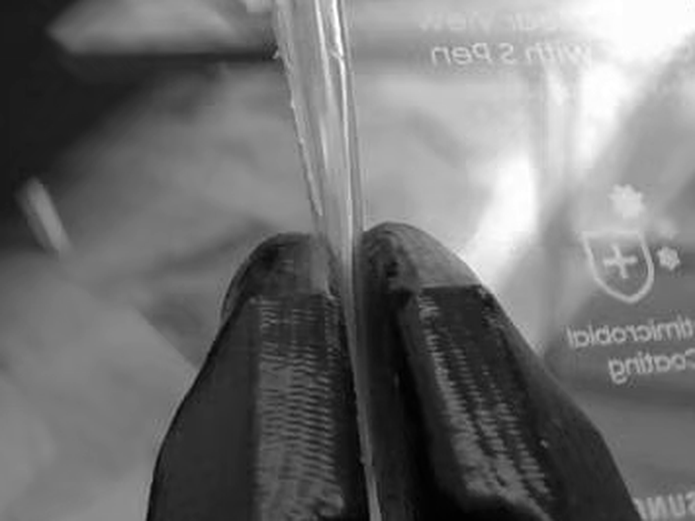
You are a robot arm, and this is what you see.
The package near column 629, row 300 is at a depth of 0.12 m.
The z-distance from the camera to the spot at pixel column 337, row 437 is 0.06 m.
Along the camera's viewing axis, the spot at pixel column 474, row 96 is 0.13 m out.
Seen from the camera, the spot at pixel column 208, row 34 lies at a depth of 0.40 m.
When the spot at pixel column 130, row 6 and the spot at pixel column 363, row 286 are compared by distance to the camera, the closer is the spot at pixel column 363, row 286.
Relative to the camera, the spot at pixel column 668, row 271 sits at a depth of 0.12 m.
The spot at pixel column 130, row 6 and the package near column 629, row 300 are 0.41 m apart.
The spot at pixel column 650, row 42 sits 0.14 m from the camera.
